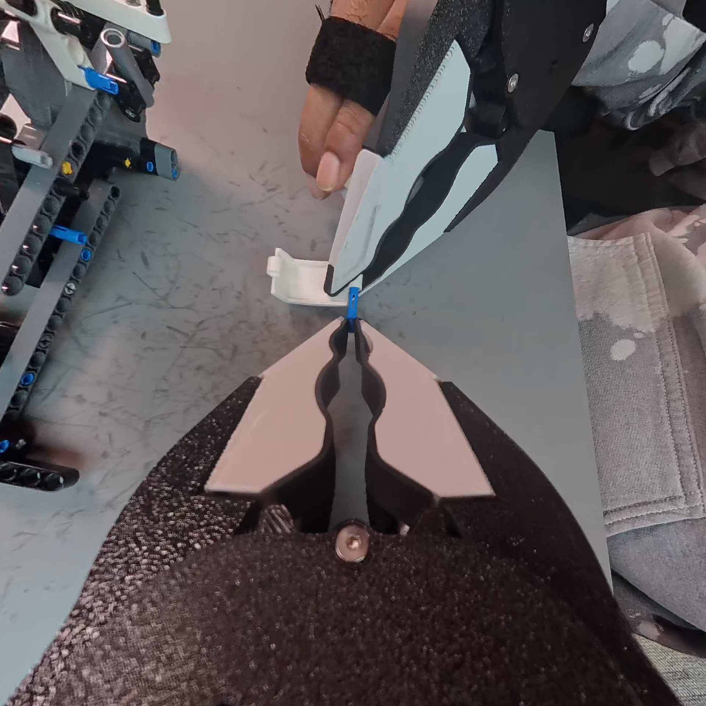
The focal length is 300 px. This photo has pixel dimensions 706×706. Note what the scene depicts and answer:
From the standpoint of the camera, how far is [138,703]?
3.6 centimetres

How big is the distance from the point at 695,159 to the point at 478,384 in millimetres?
1377

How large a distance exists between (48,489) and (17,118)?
0.187m

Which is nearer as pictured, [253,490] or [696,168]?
[253,490]

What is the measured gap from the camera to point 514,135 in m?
0.142

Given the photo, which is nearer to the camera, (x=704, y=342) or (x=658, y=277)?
(x=704, y=342)

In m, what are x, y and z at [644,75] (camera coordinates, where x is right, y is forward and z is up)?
(0.219, 0.223, 0.209)

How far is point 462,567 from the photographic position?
4.9 centimetres

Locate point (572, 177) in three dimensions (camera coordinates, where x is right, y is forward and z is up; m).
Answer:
(0.247, 0.333, 0.197)

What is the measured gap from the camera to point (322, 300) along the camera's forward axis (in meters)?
0.157

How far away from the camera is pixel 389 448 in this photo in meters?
0.074

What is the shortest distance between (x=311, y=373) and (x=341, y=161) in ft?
0.304

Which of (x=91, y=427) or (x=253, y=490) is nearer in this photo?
(x=253, y=490)

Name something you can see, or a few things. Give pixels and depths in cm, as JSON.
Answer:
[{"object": "blue pin", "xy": [353, 303], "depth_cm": 15.2}, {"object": "table", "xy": [214, 305], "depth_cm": 15.1}]

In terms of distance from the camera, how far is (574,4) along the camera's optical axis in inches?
4.30

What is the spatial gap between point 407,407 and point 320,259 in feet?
0.376

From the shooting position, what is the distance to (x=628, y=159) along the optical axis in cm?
35.3

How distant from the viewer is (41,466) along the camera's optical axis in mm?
112
